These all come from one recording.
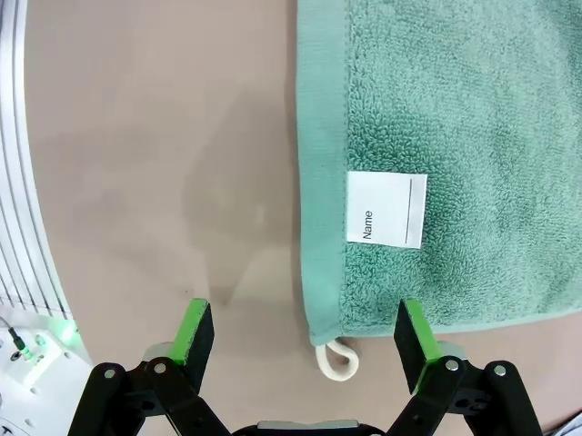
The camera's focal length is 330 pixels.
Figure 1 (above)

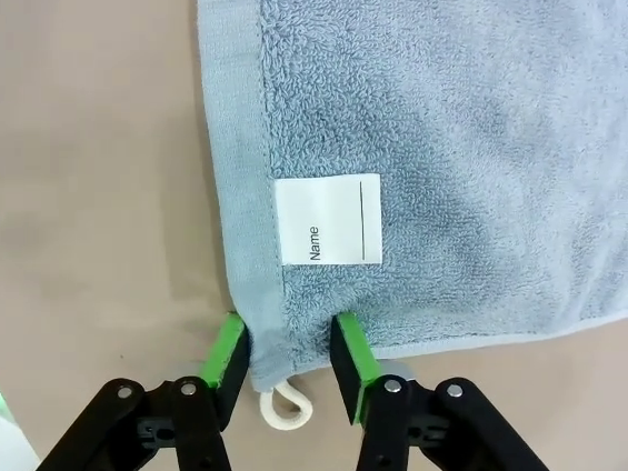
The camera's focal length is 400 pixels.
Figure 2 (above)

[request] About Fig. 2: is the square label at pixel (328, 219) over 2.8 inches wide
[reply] No
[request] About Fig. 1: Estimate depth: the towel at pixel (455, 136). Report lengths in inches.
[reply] About 4.7 inches.
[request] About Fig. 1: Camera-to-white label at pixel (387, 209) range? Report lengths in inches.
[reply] About 5.2 inches from the camera.
